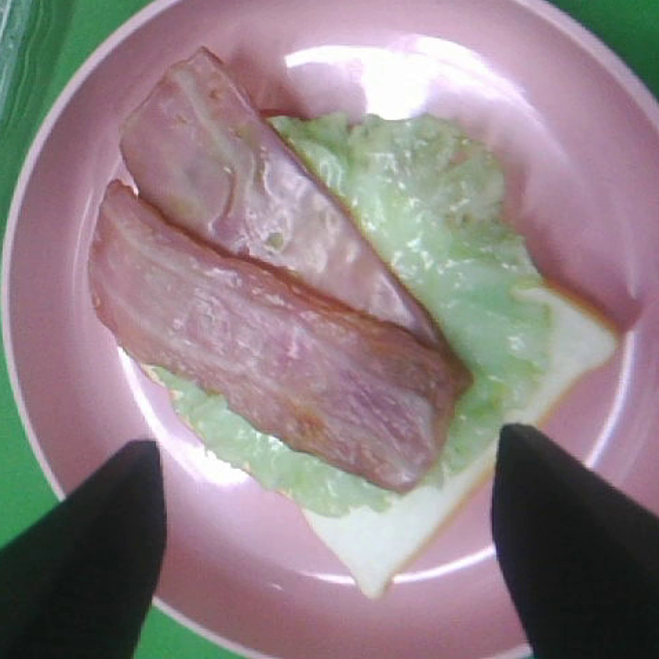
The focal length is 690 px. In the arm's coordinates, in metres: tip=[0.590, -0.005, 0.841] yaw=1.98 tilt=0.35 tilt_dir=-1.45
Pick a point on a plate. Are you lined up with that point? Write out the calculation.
Plate: pixel (610, 203)
Spot straight below the gripper: (398, 356)
Gap right in the picture ≈ 0.049 m
Gap up in the picture ≈ 0.040 m
Picture right, in the arm's axes = (cos(yaw), sin(yaw)) = (cos(1.98), sin(1.98)) = (-0.398, 0.917)
Picture up, in the arm's axes = (-sin(yaw), cos(yaw)) = (-0.917, -0.398)
Move = gap right * picture right + gap up * picture up = 0.049 * (-0.398, 0.917) + 0.040 * (-0.917, -0.398) = (-0.056, 0.029) m
New position = tip + move = (0.590, -0.005) + (-0.056, 0.029) = (0.534, 0.024) m
Distance to move = sqrt((-0.056)^2 + 0.029^2) = 0.063 m
Lined up (within 0.02 m)? 0.063 >= 0.02, so no
